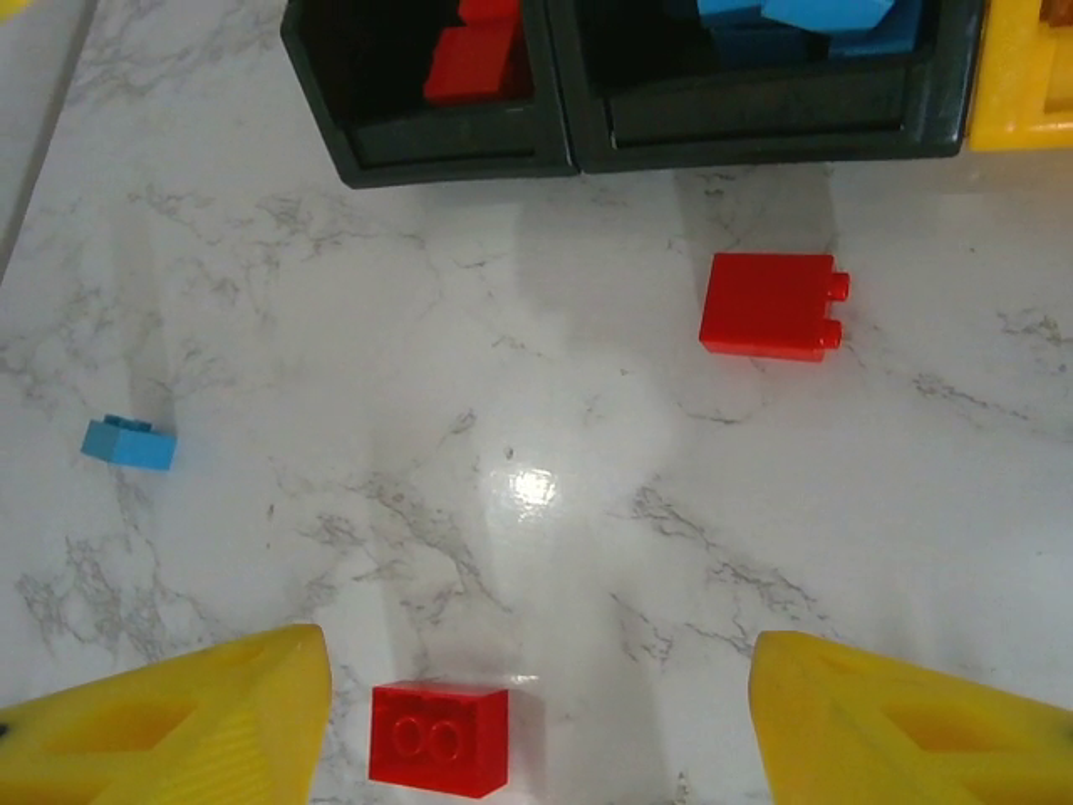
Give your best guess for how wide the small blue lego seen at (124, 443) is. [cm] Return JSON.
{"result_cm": 2.4}
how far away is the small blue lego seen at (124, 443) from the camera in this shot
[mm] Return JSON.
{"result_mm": 342}
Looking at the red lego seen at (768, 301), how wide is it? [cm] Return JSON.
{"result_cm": 3.8}
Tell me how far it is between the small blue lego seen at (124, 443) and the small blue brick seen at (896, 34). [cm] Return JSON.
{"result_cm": 37.6}
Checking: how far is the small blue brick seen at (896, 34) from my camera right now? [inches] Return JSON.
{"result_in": 7.4}
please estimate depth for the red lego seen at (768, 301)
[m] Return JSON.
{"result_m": 0.213}
